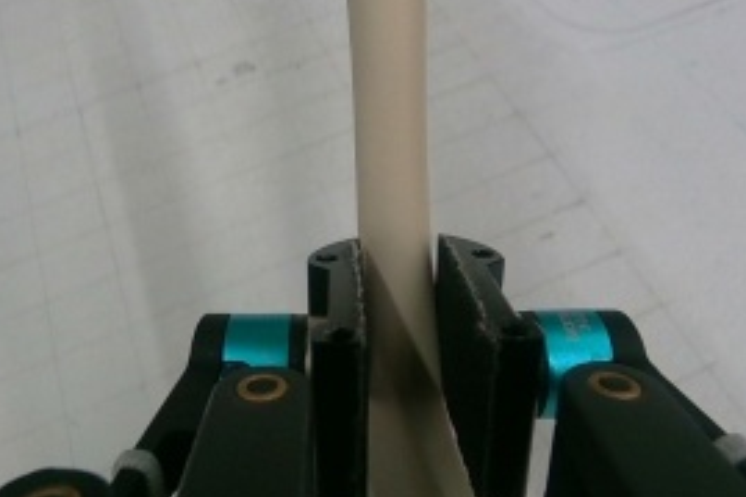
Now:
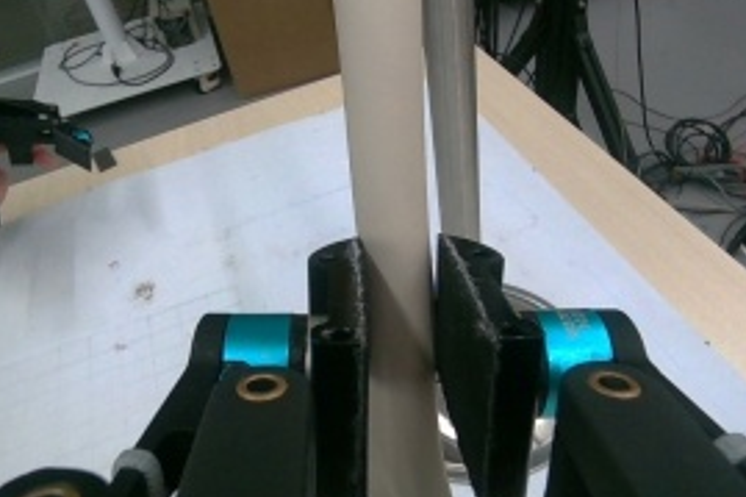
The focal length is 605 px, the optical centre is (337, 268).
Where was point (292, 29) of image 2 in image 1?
out of view
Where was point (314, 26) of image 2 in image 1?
out of view
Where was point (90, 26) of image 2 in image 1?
out of view
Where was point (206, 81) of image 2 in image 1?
out of view
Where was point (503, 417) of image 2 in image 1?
on the gripper
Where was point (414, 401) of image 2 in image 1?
moved
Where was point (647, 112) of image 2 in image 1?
out of view
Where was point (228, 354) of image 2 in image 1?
on the gripper
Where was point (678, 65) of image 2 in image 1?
out of view
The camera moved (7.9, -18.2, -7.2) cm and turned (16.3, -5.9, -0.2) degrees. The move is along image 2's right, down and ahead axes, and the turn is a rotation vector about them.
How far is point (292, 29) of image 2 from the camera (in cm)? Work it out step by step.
Match in image 1: out of view, so can't triangulate
Estimated depth ≈ 197.3 cm
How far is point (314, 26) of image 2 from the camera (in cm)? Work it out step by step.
Match in image 1: out of view, so can't triangulate
Estimated depth ≈ 197.8 cm
